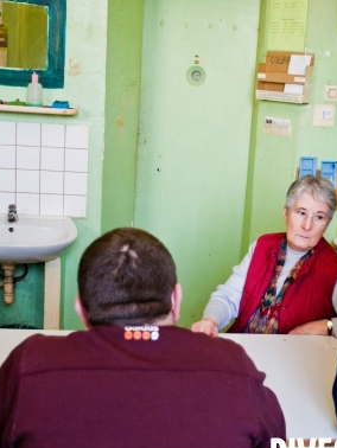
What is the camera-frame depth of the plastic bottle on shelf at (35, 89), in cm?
352.9
